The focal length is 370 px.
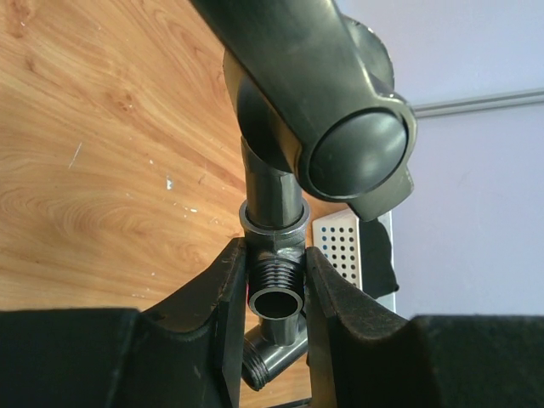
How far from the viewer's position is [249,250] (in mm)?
134

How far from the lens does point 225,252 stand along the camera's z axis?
13.0 centimetres

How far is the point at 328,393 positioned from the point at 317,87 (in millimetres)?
64

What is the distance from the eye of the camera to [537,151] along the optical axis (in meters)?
0.82

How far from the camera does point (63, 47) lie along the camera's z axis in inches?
10.70

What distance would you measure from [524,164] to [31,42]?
3.101ft

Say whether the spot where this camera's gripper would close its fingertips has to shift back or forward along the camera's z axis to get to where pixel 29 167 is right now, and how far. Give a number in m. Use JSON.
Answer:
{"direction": "forward", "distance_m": 0.102}

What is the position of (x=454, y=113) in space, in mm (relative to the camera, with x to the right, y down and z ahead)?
(480, -238, 952)

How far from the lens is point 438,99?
95.3 centimetres

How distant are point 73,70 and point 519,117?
0.96 m

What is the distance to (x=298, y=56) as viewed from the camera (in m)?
0.07

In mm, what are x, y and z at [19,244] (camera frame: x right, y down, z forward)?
(-168, 27, 245)

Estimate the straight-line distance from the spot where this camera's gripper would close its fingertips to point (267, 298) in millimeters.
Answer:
21

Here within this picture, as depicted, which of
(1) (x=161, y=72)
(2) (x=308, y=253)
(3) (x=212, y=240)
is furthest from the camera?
(3) (x=212, y=240)

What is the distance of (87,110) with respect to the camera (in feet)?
0.94

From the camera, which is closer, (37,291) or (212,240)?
(37,291)

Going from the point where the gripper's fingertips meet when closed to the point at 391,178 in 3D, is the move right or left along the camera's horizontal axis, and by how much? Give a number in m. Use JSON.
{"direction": "right", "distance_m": 0.030}

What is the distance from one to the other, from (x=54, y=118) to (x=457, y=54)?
2.677 ft

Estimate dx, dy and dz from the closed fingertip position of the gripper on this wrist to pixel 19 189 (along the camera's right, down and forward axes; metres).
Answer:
(-0.170, -0.029, 0.096)

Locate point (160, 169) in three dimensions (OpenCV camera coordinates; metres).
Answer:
(-0.105, -0.032, 0.346)

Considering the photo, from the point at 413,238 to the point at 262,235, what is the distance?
0.86 metres

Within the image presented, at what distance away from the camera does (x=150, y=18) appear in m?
0.34

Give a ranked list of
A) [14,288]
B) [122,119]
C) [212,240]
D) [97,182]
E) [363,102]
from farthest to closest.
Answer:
1. [212,240]
2. [122,119]
3. [97,182]
4. [14,288]
5. [363,102]

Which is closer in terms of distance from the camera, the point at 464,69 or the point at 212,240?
the point at 212,240

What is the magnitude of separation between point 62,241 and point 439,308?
79.9cm

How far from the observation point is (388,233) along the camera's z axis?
0.72m

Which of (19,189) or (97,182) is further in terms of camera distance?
(97,182)
